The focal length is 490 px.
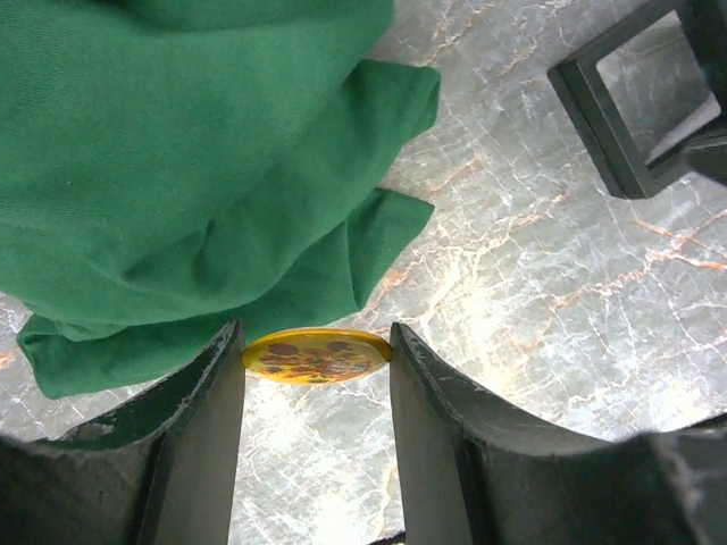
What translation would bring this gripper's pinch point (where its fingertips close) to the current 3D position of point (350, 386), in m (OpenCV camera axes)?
(0.007, 0.038, 0.095)

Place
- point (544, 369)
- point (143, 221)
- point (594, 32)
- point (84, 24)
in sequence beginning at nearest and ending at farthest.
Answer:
point (84, 24) → point (143, 221) → point (594, 32) → point (544, 369)

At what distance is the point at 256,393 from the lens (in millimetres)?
238

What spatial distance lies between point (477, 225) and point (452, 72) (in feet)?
0.229

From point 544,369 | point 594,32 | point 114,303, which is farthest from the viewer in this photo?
point 544,369

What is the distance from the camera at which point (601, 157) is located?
22.9 cm

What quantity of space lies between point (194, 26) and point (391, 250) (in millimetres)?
116

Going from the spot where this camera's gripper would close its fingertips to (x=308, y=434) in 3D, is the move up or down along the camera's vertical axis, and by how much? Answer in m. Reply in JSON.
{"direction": "down", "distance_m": 0.063}

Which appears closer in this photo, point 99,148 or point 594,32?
point 99,148

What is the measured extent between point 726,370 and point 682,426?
0.037 m

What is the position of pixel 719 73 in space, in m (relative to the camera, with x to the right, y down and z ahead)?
(0.157, -0.088, 0.229)

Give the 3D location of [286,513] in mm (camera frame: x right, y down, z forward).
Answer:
(-41, 127, 253)

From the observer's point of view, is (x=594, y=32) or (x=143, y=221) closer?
(x=143, y=221)

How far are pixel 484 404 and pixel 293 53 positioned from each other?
0.402ft

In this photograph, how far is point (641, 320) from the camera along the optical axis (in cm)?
25.7

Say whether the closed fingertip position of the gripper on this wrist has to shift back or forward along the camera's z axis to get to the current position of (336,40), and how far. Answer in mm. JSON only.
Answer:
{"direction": "forward", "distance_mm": 19}

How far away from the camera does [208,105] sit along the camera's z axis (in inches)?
5.48

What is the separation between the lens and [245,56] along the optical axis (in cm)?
14.4

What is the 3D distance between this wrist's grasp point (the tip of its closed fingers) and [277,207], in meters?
0.055

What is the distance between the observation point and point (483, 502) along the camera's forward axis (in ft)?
0.208

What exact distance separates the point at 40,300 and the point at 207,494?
0.132m

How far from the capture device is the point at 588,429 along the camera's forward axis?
0.872ft

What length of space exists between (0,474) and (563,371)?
25.8cm

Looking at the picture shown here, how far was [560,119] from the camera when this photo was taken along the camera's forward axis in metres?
0.231

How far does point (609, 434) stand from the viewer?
0.879ft

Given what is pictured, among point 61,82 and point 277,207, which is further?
point 277,207

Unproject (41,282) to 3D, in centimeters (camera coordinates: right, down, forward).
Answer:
(-12.0, 0.4, 17.3)
